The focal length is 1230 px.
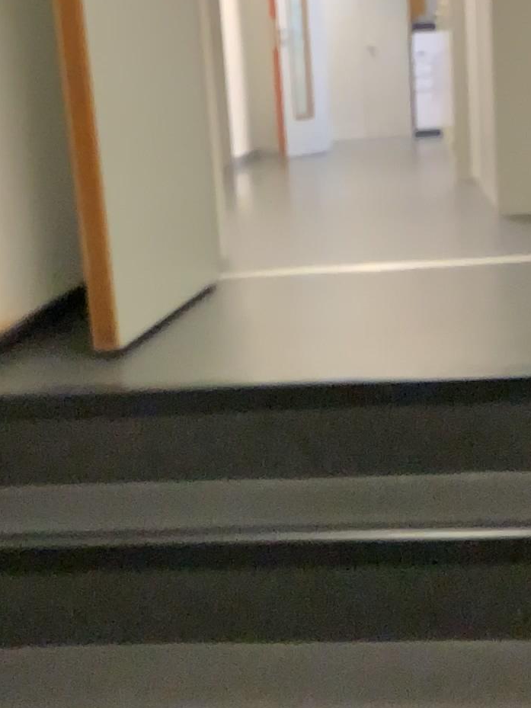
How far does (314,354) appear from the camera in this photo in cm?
226

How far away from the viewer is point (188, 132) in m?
2.84

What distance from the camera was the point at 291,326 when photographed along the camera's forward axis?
8.36 ft

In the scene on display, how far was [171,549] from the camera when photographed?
183cm

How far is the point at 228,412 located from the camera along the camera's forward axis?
204cm

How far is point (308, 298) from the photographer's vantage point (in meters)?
2.88

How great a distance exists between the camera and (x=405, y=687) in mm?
1664

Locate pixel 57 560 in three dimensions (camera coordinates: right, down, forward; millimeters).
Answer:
(-314, 312, 1859)

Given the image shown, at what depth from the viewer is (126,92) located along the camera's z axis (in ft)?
8.25

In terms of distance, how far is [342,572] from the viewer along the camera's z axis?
180cm

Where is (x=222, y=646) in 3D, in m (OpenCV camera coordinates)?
(-0.06, 0.43, 1.81)

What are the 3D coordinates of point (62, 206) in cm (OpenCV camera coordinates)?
(-47, -34, 291)
